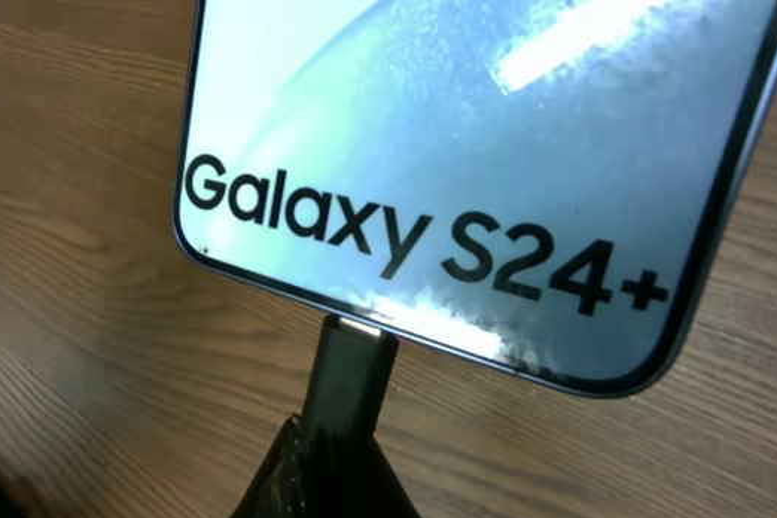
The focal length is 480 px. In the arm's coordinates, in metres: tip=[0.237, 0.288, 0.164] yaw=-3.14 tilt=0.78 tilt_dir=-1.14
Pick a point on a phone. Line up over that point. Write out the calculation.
Phone: at (463, 158)
Where the gripper would land: (466, 415)
Error right in the picture ≈ 0.032 m
Error up in the picture ≈ 0.038 m
Picture right, in the arm's axes = (cos(yaw), sin(yaw)) = (cos(-3.14), sin(-3.14)) = (-1.000, -0.002)
Picture up, in the arm's axes = (-sin(yaw), cos(yaw)) = (0.002, -1.000)
Move = error right * picture right + error up * picture up = 0.032 * (-1.000, -0.002) + 0.038 * (0.002, -1.000) = (-0.032, -0.038) m
Goal = tip + move = (0.237, 0.288) + (-0.032, -0.038) = (0.205, 0.250) m
Distance to move = sqrt((-0.032)^2 + (-0.038)^2) = 0.050 m
Lined up to begin with (within 0.02 m)? 0.050 >= 0.02, so no
